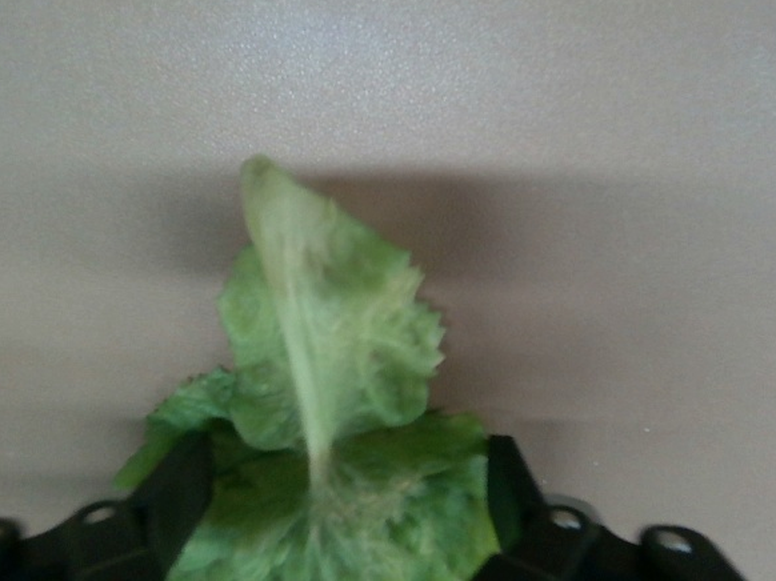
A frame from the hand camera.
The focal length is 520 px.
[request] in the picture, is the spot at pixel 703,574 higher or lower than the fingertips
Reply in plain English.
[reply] In the picture, the spot at pixel 703,574 appears lower than the fingertips.
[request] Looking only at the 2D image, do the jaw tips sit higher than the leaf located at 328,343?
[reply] No.
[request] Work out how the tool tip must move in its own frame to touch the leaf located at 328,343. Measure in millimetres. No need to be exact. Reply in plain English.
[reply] Using the gripper's own axes, the move from the fingertips to the leaf located at 328,343 is 3 mm left, 46 mm up and 39 mm back.
